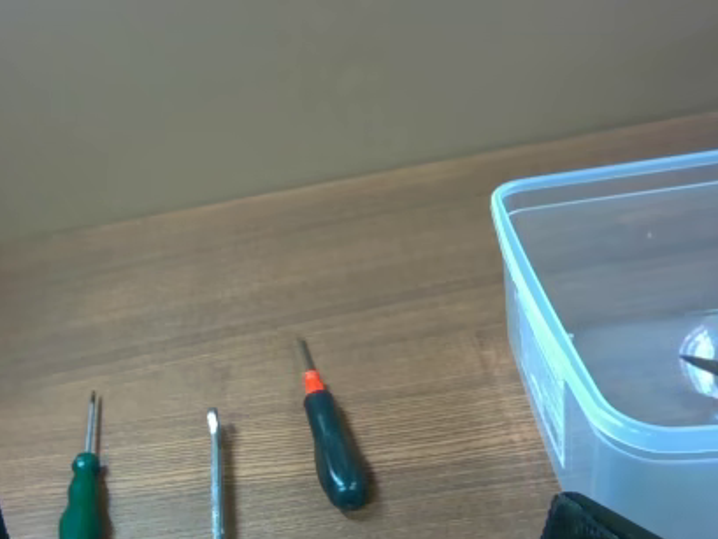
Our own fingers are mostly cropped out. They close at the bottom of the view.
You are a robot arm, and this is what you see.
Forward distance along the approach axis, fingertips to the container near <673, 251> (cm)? 22.7 centimeters
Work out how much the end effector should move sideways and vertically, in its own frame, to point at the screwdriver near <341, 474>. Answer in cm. right: 3.1 centimeters and down: 11.7 centimeters
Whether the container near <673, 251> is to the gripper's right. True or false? true
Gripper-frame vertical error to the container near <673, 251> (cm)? down: 3.3 centimeters
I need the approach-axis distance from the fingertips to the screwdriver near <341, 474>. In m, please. 0.144 meters
